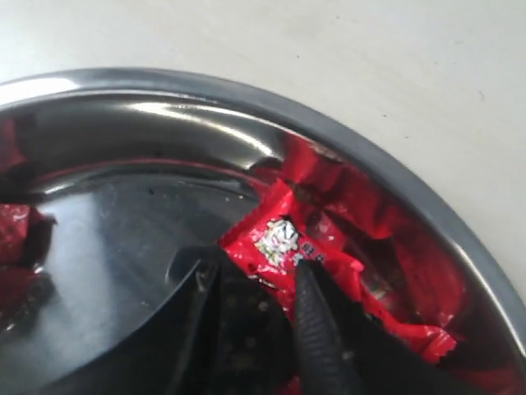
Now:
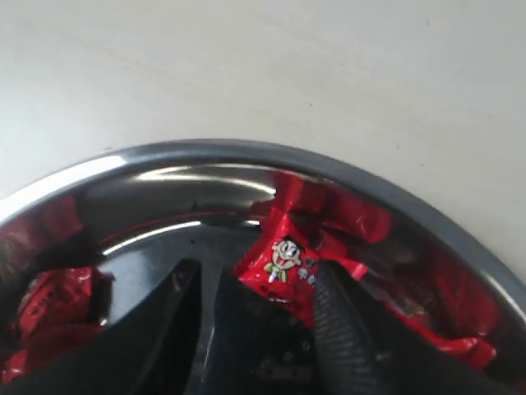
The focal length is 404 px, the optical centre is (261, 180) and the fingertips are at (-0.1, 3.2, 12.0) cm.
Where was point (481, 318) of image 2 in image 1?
[451, 311]
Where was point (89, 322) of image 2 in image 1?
[21, 267]
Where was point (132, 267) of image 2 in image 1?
[79, 212]
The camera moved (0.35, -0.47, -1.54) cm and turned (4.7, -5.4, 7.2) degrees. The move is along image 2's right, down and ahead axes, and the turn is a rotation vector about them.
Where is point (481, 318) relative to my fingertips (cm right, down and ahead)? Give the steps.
Same point in image 1: (451, 311)
Lens distortion: small
With the camera's turn undone = (451, 311) rotated by (-4.7, 5.4, -7.2) degrees = (525, 327)
Shift in x = 525 − 481 = 44 px
Pixels from centre = 525 − 261 = 264 px
Depth = (focal length × move right − pixels from centre × move ahead) ÷ shift = (404 × 0.35 − 264 × (-1.54)) ÷ 44 = (141.4 − (-406.56)) ÷ 44 = 547.96 ÷ 44 = 12.5 cm
Right of the camera = (x − centre x) × depth ÷ focal length = (481 − 261) × 12.5 ÷ 404 = 6.8 cm
Down from the camera = (y − centre y) × depth ÷ focal length = (318 − 180) × 12.5 ÷ 404 = 4.3 cm
Offset = (right, down, depth) − fingertips = (6.8, 4.3, 12.5) − (-0.1, 3.2, 12.0) = (6.9, 1.1, 0.5) cm
Between the fingers? no
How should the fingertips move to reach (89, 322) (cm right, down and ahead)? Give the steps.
Same point in image 1: (21, 267)
Lens distortion: small
With the camera's turn undone = (21, 267) rotated by (-4.7, 5.4, -7.2) degrees = (79, 324)
Shift in x = 79 − 89 = -10 px
Pixels from centre = 79 − 261 = -182 px
Depth = (focal length × move right − pixels from centre × move ahead) ÷ shift = (404 × 0.35 − (-182) × (-1.54)) ÷ (-10) = (141.4 − 280.28) ÷ (-10) = -138.88 ÷ (-10) = 13.9 cm
Right of the camera = (x − centre x) × depth ÷ focal length = (89 − 261) × 13.9 ÷ 404 = -5.9 cm
Down from the camera = (y − centre y) × depth ÷ focal length = (322 − 180) × 13.9 ÷ 404 = 4.9 cm
Offset = (right, down, depth) − fingertips = (-5.9, 4.9, 13.9) − (-0.1, 3.2, 12.0) = (-5.8, 1.7, 1.9) cm
Between the fingers? no
